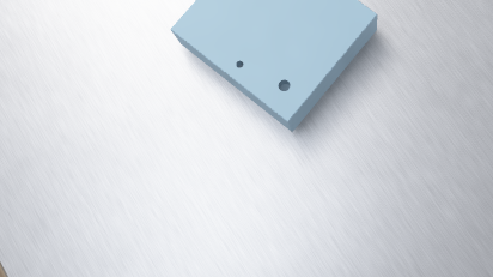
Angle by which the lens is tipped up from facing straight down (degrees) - 15 deg
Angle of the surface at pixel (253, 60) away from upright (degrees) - 90 deg
